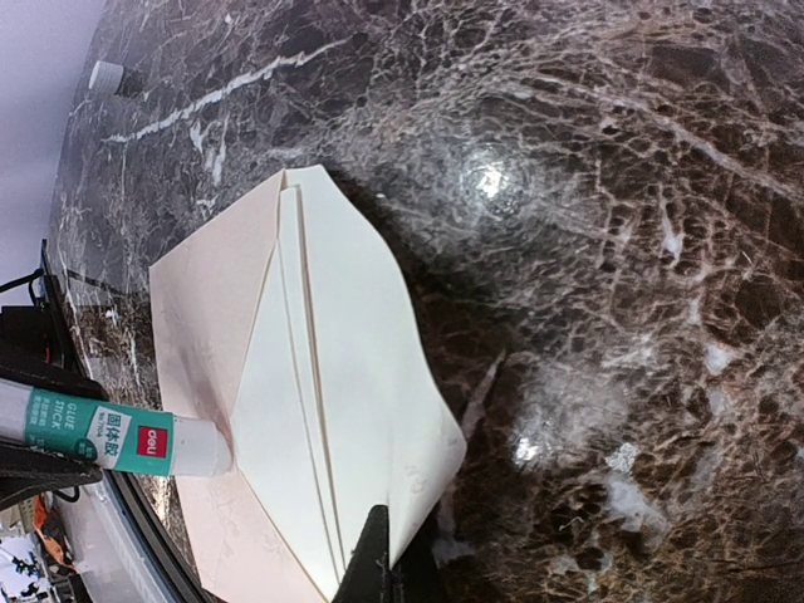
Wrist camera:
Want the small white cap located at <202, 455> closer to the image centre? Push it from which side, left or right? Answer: left
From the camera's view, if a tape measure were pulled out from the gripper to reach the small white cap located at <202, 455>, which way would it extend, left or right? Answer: left
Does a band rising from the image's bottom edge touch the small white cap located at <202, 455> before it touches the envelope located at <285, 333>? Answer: yes
